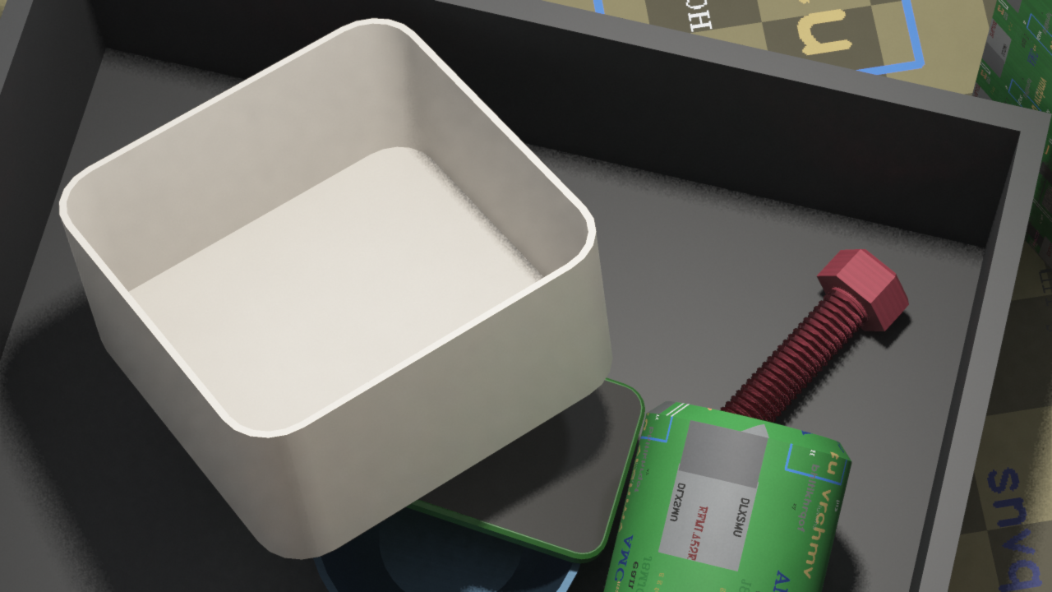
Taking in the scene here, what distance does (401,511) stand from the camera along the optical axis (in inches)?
49.32

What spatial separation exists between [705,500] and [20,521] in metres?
0.29

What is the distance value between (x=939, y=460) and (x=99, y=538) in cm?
33.6

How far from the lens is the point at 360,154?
4.135 ft

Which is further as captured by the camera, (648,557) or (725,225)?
(725,225)

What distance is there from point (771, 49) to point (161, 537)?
33.0cm

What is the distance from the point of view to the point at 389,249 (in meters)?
1.23

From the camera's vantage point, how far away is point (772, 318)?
1.28 m

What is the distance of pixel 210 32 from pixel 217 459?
0.23m

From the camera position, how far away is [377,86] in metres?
1.24

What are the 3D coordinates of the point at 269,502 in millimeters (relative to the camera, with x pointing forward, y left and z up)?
(1118, 92, -74)

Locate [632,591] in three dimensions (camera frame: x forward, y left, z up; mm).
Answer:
(1155, -39, -109)

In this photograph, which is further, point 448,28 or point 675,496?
point 448,28

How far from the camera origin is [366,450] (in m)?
1.12

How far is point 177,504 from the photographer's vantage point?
1260 mm

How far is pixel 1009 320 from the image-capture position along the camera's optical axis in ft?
4.21

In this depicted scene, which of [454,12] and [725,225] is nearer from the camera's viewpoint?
[454,12]
